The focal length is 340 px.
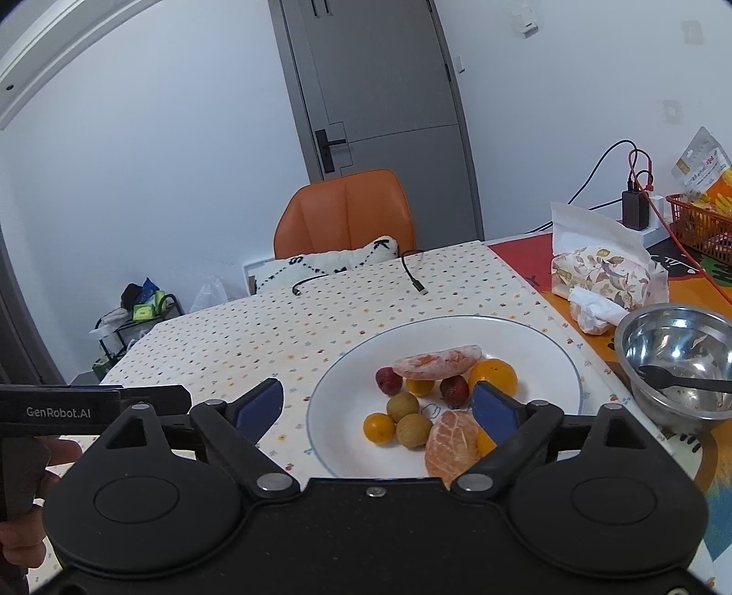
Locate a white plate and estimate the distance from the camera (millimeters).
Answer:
(540,339), 267 millimeters

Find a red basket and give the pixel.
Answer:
(700, 224)

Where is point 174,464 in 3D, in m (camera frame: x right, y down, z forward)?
(-0.041, 0.033, 0.054)

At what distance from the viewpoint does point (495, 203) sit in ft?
5.302

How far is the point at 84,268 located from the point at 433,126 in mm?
2430

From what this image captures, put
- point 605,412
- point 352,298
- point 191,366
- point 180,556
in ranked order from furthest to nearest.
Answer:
point 352,298
point 191,366
point 605,412
point 180,556

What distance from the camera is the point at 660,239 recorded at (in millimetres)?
462

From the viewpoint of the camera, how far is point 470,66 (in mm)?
1324

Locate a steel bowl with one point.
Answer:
(677, 362)

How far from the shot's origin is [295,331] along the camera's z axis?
0.476m

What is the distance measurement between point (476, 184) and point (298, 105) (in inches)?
42.12

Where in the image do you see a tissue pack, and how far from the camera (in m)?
[604, 275], 0.316 m

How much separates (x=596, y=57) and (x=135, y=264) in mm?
2444

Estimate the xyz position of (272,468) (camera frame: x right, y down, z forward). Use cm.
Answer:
(-2.1, 3.3, 6.0)

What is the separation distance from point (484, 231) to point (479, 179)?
0.307 m

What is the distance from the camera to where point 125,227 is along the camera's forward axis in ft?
5.455

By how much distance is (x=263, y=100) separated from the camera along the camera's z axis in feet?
4.981

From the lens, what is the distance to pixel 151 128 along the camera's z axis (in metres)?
1.469

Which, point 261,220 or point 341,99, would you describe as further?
point 261,220

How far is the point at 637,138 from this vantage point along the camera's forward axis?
1.906ft

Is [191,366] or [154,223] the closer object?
[191,366]
